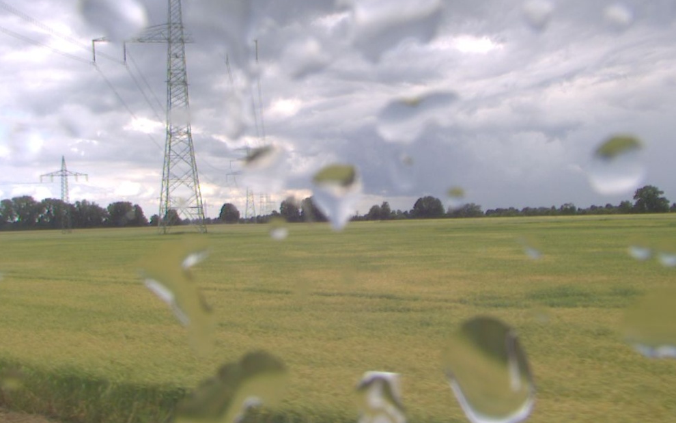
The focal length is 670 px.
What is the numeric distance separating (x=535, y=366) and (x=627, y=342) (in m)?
2.95

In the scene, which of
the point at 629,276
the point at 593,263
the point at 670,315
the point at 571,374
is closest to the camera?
the point at 571,374

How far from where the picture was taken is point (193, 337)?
42.2ft

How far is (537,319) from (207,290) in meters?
12.5

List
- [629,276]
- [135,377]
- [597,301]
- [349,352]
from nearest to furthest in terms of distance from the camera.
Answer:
[135,377], [349,352], [597,301], [629,276]

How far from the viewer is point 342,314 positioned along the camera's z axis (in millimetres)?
16767

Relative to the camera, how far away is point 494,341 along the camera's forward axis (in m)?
12.1

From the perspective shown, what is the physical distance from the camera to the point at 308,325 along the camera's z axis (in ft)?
46.2

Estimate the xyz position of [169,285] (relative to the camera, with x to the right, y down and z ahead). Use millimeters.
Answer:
(-6737, 2852, 26785)

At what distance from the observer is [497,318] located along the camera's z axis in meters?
15.7

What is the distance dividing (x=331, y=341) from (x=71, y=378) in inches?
190

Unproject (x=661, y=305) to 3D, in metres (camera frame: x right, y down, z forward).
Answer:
(8.18, 2.30, 16.75)

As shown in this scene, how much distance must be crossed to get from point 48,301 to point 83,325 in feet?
19.3

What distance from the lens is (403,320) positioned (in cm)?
1512

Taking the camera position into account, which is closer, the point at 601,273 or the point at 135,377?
the point at 135,377

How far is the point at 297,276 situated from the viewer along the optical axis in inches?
1185

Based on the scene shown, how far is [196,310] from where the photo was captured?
17782 mm

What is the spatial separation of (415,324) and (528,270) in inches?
671

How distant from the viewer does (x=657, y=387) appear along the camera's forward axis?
8.48 m

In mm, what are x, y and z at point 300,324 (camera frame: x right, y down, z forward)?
(-843, 2451, 15020)

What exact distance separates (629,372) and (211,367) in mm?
6076

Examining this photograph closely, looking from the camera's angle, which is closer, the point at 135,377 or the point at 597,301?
the point at 135,377
